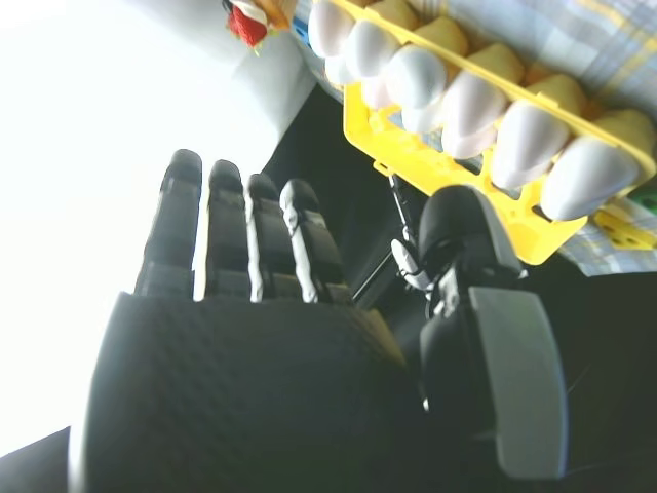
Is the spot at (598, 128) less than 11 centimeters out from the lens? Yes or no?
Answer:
No
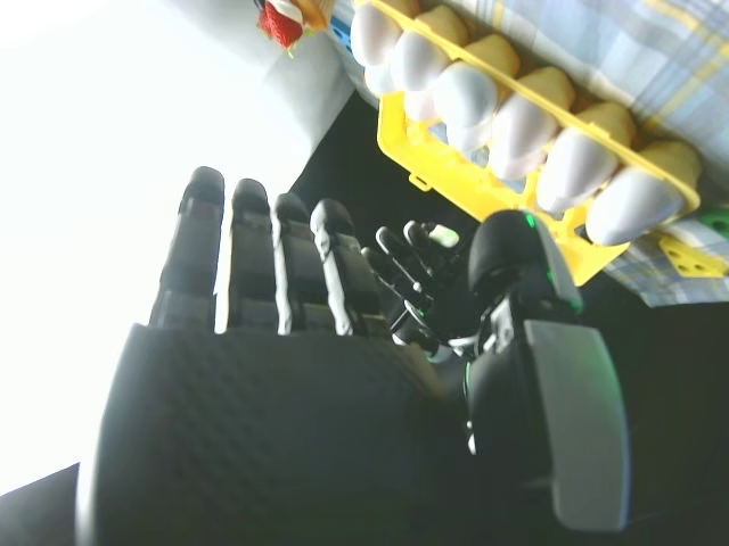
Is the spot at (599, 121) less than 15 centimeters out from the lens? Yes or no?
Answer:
No
